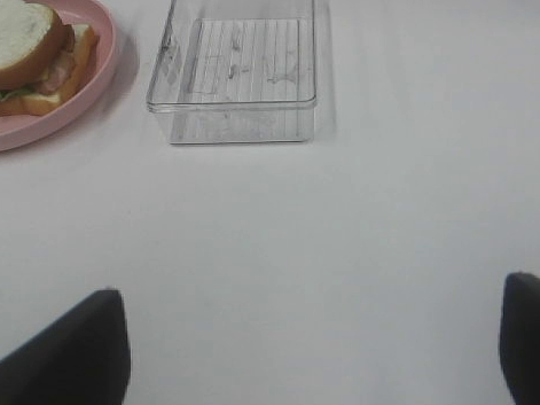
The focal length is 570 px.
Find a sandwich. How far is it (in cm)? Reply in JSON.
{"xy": [10, 60], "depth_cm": 46.6}
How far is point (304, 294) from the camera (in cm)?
38.7
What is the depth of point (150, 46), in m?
0.56
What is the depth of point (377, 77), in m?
0.53
